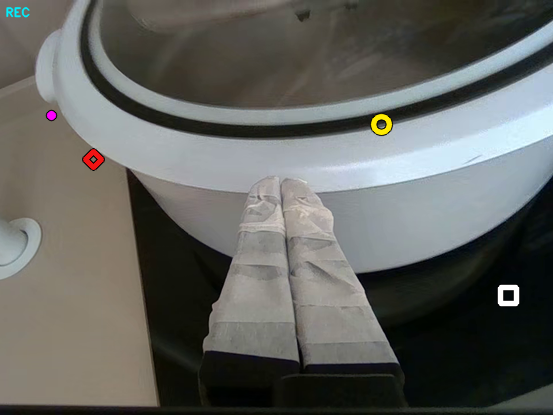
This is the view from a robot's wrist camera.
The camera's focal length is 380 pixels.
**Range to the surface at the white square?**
Roughly 22.1 centimetres.

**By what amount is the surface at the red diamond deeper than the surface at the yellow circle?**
by 21.1 centimetres

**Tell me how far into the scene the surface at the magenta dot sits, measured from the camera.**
39.9 centimetres or so.

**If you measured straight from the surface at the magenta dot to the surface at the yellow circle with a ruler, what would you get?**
I'd say 39.3 centimetres.

